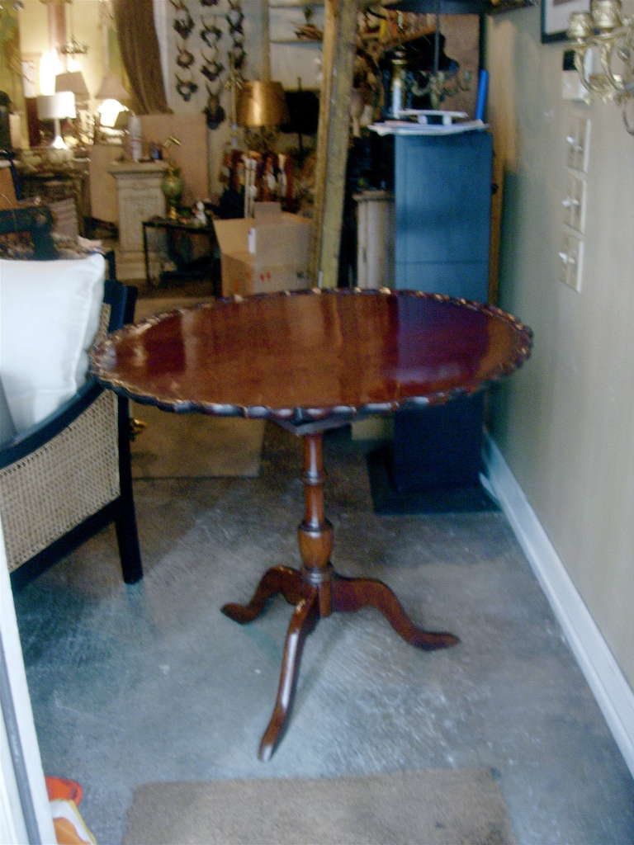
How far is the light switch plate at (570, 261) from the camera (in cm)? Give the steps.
Opposite edges: (570, 230), (570, 289)
Actual span: about 14.5 cm
Apparent span = 289 - 230 = 59 px
Focal length: about 890 px
Depth = focal length * actual span / apparent span = 890 * 14.5 / 59 = 218.7 cm
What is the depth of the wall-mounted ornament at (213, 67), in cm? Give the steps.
Opposite edges: (212, 55), (212, 82)
Actual span: about 22.6 cm
Apparent span = 82 - 55 = 27 px
Depth = focal length * actual span / apparent span = 890 * 22.6 / 27 = 745.0 cm
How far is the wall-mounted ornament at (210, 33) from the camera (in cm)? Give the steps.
Opposite edges: (211, 22), (211, 48)
Actual span: about 21.5 cm
Apparent span = 48 - 22 = 26 px
Depth = focal length * actual span / apparent span = 890 * 21.5 / 26 = 736.0 cm
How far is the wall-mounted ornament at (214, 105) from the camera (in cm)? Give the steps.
Opposite edges: (207, 86), (213, 130)
Actual span: about 36.7 cm
Apparent span = sqrt((213 - 207)^2 + (130 - 86)^2) = 44 px
Depth = focal length * actual span / apparent span = 890 * 36.7 / 44 = 742.3 cm
